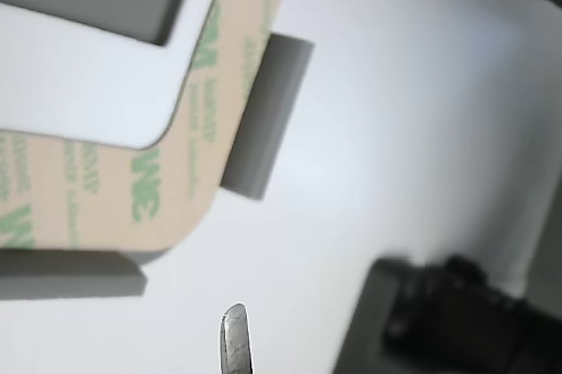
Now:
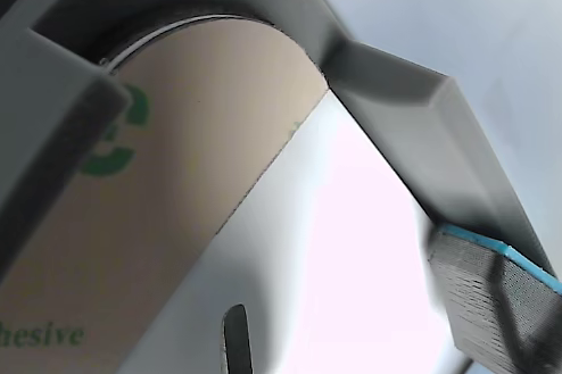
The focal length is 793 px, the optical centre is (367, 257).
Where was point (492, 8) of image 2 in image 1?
out of view
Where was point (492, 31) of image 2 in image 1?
out of view
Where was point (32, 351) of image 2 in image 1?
out of view
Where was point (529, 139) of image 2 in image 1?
out of view
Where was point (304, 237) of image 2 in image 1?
out of view
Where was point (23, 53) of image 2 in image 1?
out of view
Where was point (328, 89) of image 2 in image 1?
out of view
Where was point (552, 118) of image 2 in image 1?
out of view
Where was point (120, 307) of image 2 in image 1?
out of view
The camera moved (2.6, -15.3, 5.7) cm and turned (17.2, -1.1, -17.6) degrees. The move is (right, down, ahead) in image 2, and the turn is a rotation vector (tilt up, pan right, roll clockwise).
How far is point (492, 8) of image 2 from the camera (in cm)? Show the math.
Match in image 1: out of view, so can't triangulate
Estimated depth: about 31.9 cm
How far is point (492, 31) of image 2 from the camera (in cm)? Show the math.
Match in image 1: out of view, so can't triangulate
Estimated depth: about 32.6 cm
